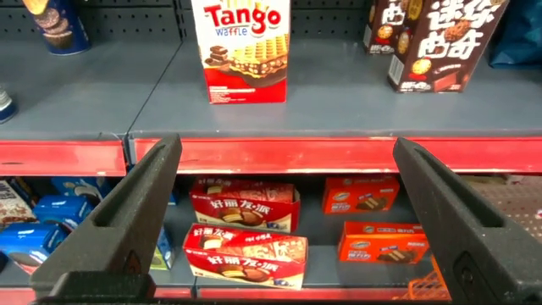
Input: What's the distance from my viewpoint to pixel (168, 174)?
Output: Close to 10.6 centimeters.
Input: What's the distance from my viewpoint to the wafer box at (246, 51)?
Output: Close to 28.1 centimeters.
Input: What's the distance from my viewpoint to pixel (354, 143)?
Output: Close to 27.9 centimeters.
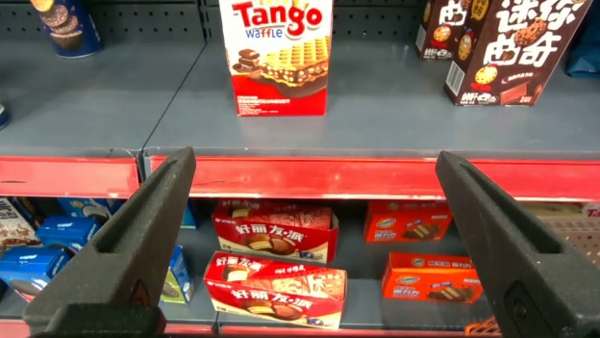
Input: What's the distance from my viewpoint to the wafer box at (281, 53)?
Output: Close to 27.3 centimeters.
Input: What's the distance from my viewpoint to pixel (122, 232)?
Output: Close to 8.1 centimeters.
Input: What's the distance from my viewpoint to pixel (451, 19)?
Output: Close to 37.6 centimeters.
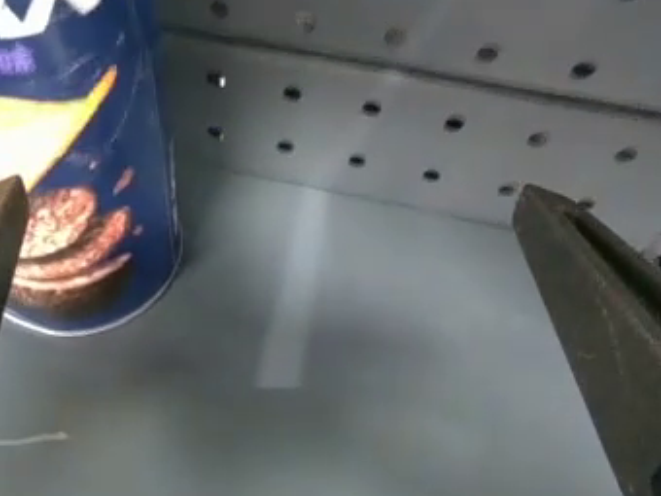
Input: What's the distance from my viewpoint to pixel (172, 265)?
Output: Close to 19.1 centimeters.
Input: What's the distance from my viewpoint to pixel (560, 399)?
Output: Close to 19.3 centimeters.
Input: What's the distance from my viewpoint to pixel (45, 240)?
Output: Close to 14.9 centimeters.
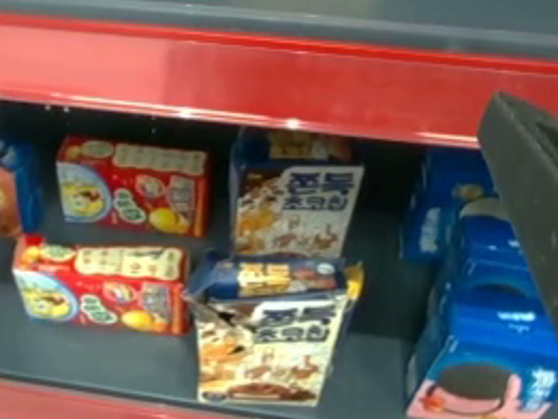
Input: What's the distance from my viewpoint to pixel (366, 238)?
Output: Close to 76.8 centimeters.
Input: What's the distance from my viewpoint to pixel (432, 255)?
Output: Close to 75.2 centimeters.
Input: What's the distance from my viewpoint to pixel (63, 225)?
Output: Close to 74.1 centimeters.
